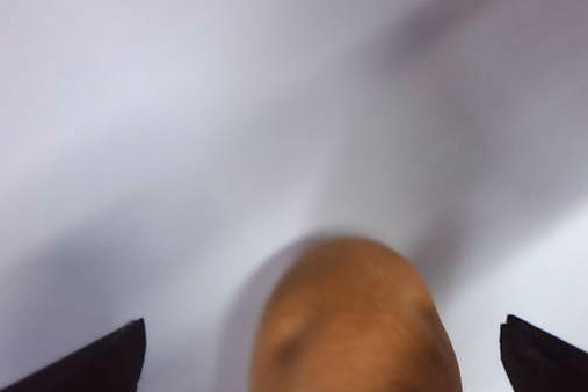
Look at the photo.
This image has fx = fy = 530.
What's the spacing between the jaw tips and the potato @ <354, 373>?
approximately 2.6 centimetres
